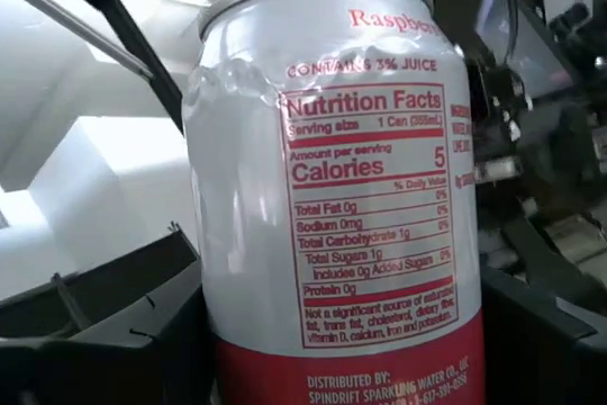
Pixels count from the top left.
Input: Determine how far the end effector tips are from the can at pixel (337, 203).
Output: 48 mm
